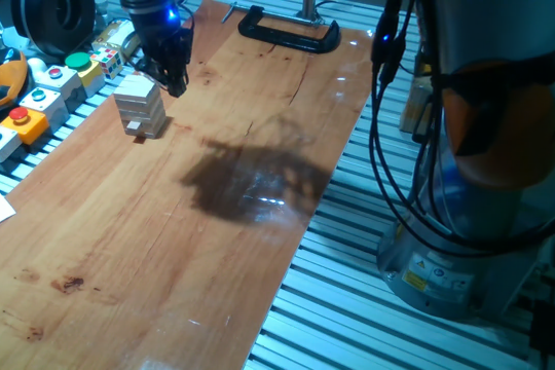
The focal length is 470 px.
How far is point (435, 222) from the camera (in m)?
0.678
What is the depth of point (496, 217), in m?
0.651
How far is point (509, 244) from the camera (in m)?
0.666
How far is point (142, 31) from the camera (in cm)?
73.4
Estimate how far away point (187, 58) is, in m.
0.830
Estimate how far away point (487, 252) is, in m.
0.665
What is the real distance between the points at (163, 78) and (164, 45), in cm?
5.4
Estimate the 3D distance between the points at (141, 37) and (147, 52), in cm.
2.7
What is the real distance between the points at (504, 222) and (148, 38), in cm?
58.5
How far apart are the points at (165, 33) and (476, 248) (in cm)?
55.6
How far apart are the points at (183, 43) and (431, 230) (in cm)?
50.7
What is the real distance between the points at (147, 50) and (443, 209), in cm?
51.2
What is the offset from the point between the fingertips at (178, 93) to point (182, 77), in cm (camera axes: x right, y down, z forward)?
1.0, -2.3, -2.2
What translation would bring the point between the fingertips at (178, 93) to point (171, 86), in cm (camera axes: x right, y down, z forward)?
-0.9, -0.5, -3.2
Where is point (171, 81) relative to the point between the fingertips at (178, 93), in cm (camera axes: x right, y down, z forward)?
-0.8, -1.3, -3.7
